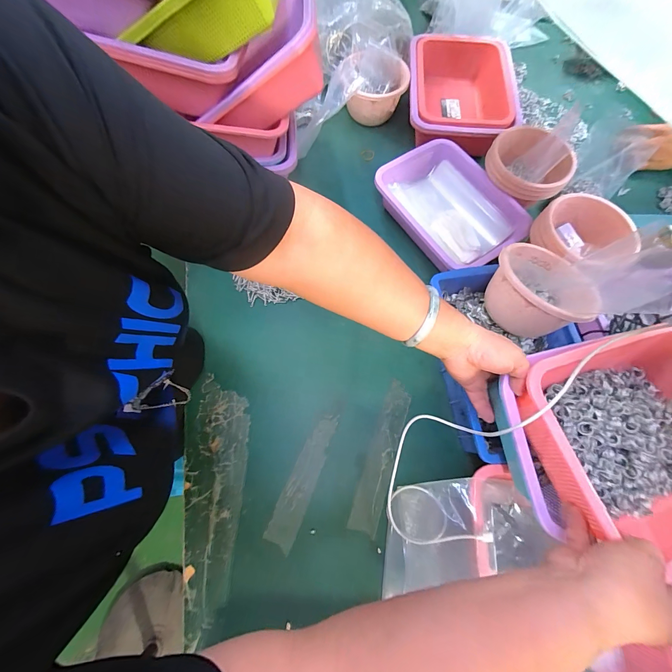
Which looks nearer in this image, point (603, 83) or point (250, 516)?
point (250, 516)

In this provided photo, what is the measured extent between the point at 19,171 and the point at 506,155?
0.719 m

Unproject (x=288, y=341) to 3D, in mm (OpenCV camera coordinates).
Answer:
(-83, 9, 537)

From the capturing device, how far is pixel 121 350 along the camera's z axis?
0.202 m

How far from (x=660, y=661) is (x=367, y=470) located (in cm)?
43.7

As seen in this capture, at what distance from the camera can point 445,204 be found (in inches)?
23.71

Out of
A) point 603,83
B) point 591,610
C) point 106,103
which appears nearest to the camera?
point 106,103

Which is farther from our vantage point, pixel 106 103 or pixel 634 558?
pixel 634 558

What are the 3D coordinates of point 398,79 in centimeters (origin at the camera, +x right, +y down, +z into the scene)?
(13.5, -54.9, 65.0)

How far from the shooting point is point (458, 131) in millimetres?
601

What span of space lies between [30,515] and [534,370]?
0.396 meters

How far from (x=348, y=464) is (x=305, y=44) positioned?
592 millimetres

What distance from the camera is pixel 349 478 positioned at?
18.93 inches

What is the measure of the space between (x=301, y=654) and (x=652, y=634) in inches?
8.94

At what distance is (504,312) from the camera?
0.488 m

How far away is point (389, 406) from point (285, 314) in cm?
24.3

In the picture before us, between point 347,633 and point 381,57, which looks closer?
point 347,633

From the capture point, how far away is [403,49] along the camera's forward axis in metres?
0.689

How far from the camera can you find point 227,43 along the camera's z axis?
1.306ft

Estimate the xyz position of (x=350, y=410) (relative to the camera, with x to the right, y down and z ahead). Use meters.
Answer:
(0.024, 0.122, 0.495)

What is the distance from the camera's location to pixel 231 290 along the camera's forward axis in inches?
22.21

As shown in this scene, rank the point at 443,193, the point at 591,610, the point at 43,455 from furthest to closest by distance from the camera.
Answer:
the point at 443,193
the point at 591,610
the point at 43,455

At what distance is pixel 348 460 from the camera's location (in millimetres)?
482
